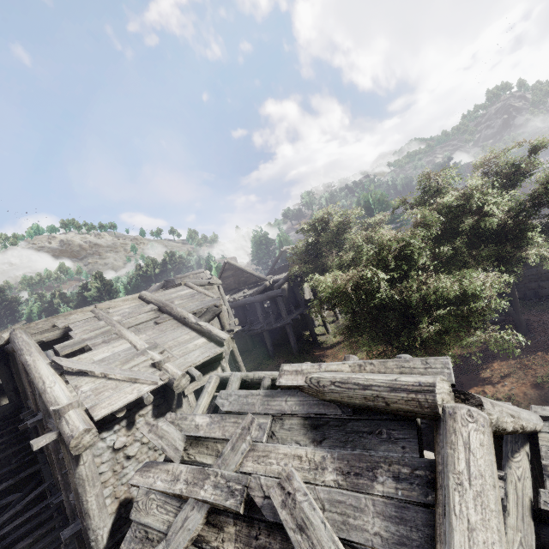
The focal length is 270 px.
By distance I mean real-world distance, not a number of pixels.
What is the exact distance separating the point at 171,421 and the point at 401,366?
14.0 feet

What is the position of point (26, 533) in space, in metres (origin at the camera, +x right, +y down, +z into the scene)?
(-13.80, 14.42, 15.26)

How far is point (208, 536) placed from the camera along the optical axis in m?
3.33

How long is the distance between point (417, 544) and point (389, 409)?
1.10 metres

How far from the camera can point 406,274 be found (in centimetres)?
988

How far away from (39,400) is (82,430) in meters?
3.47

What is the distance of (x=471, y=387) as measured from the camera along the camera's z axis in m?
11.1

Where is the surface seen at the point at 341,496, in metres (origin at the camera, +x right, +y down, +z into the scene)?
(0.71, 2.33, 2.88)

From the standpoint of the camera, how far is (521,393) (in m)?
10.0

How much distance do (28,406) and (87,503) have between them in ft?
23.8

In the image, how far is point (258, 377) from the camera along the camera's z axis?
201 inches

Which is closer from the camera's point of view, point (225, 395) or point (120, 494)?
point (225, 395)

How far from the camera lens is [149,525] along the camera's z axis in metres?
3.82

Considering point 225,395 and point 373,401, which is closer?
point 373,401

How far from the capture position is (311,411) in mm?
3834

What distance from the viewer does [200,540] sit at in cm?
335

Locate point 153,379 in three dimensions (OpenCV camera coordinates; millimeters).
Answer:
(-3478, 3033, 7922)

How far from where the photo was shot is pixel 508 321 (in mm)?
13953

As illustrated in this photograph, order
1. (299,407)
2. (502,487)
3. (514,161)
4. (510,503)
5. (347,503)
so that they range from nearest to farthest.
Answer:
(347,503) < (299,407) < (510,503) < (502,487) < (514,161)

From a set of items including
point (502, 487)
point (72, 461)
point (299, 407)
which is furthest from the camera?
point (72, 461)

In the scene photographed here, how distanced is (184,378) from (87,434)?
8.38 feet

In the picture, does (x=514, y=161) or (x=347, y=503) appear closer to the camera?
(x=347, y=503)

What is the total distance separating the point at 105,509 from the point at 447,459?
8.12 metres
